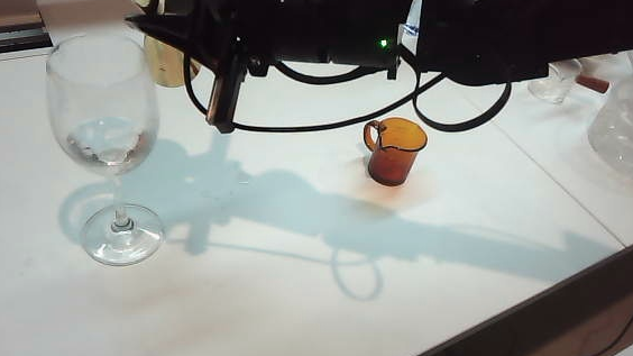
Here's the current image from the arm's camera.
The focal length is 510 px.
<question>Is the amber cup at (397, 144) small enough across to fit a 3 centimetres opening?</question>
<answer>no</answer>
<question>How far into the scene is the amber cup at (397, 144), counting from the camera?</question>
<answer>about 576 millimetres</answer>
